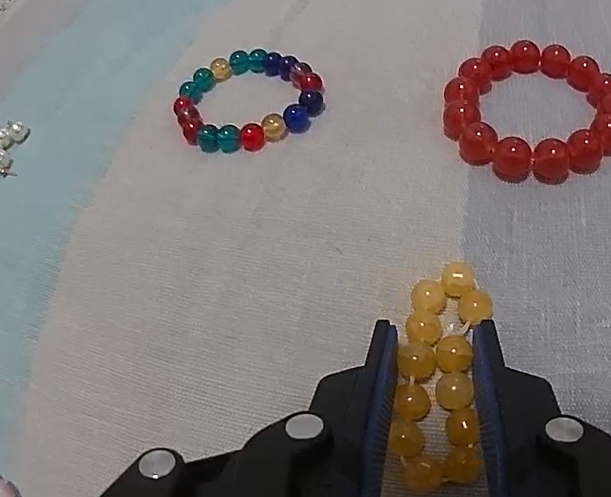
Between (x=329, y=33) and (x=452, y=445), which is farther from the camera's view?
(x=329, y=33)

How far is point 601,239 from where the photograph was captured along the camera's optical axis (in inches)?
5.12

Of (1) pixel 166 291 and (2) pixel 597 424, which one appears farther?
(1) pixel 166 291

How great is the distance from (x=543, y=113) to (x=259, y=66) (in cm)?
12.6

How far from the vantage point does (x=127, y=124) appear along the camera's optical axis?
0.215 meters

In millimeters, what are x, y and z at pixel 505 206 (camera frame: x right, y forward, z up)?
(64, 145, 13)

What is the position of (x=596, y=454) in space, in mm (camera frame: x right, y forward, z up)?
(45, 62, -35)

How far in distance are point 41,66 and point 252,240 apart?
0.243 m

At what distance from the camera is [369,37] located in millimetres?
208

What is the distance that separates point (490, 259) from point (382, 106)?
0.255 feet

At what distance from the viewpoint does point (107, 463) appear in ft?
0.449

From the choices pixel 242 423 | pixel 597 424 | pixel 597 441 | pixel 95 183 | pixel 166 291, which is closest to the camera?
pixel 597 441

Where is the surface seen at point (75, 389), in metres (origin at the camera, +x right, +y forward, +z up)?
(-0.084, 0.152, -0.049)

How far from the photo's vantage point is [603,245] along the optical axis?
0.423ft

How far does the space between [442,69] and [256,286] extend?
117 millimetres

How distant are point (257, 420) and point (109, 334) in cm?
6.4

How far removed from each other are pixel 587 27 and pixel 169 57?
216 mm

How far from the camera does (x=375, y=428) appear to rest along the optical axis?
8.4 cm

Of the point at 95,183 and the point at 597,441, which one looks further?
the point at 95,183

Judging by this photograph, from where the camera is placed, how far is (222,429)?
0.439 feet

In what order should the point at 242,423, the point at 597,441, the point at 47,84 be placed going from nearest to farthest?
the point at 597,441 → the point at 242,423 → the point at 47,84

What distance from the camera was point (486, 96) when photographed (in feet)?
0.566

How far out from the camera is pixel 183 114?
197mm
